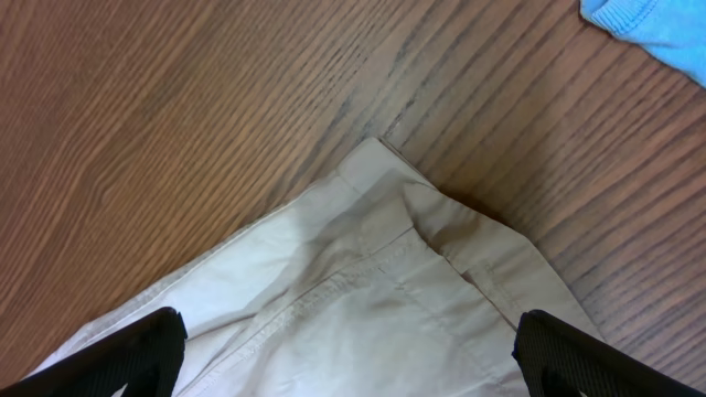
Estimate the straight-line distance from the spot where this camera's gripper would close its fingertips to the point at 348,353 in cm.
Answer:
13.3

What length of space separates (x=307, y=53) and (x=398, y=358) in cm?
18.1

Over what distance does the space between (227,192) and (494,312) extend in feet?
0.548

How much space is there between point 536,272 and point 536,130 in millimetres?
73

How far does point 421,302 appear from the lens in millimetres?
201

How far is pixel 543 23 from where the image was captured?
0.168 m

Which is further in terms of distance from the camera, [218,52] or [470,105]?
[218,52]

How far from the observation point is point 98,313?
0.250 metres

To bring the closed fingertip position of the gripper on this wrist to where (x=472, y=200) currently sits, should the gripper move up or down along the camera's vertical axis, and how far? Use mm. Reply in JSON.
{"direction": "up", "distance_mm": 33}

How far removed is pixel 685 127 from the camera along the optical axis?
162 mm

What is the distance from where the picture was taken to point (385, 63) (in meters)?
0.185

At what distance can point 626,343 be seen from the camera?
181 millimetres

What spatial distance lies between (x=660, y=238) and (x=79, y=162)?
1.106ft

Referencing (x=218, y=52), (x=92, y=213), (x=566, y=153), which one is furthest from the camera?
(x=92, y=213)

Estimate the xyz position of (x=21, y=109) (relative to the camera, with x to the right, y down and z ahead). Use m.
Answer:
(-0.219, -0.059, 0.237)

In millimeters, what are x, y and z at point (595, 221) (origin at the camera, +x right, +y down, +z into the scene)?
(122, 12, 176)

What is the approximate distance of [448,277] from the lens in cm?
19.5

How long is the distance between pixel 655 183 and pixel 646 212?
0.014 m

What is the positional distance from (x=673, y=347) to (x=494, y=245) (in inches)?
3.91

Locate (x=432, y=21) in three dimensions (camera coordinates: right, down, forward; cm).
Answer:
(4.2, -8.8, 17.8)

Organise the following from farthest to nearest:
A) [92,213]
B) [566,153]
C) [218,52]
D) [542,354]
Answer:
1. [92,213]
2. [218,52]
3. [566,153]
4. [542,354]

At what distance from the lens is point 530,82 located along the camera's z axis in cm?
17.3

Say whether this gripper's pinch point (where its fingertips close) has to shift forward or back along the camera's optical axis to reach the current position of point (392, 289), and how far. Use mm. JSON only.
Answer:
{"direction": "forward", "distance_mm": 108}

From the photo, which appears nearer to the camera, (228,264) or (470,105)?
(470,105)

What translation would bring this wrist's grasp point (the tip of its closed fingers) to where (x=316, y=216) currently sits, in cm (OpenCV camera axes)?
(-1.9, -2.4, 11.1)

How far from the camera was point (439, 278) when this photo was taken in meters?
0.197
